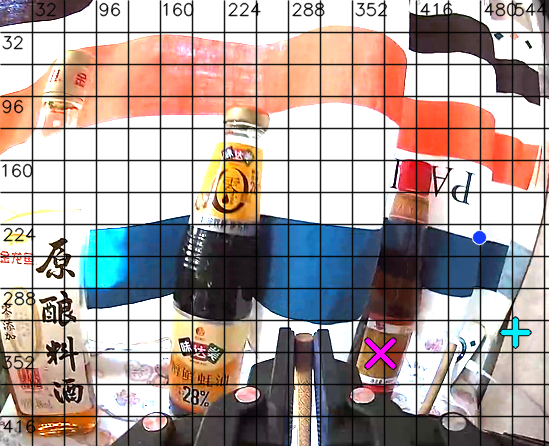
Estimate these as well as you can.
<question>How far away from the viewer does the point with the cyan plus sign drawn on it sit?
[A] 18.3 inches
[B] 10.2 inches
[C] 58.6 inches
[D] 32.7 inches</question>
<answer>B</answer>
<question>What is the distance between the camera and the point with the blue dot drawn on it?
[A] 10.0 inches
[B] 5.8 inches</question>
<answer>A</answer>
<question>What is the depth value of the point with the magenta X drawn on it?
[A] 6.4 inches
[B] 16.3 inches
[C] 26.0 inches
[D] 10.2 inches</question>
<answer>D</answer>
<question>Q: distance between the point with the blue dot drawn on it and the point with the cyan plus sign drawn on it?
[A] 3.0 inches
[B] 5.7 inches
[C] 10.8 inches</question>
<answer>B</answer>
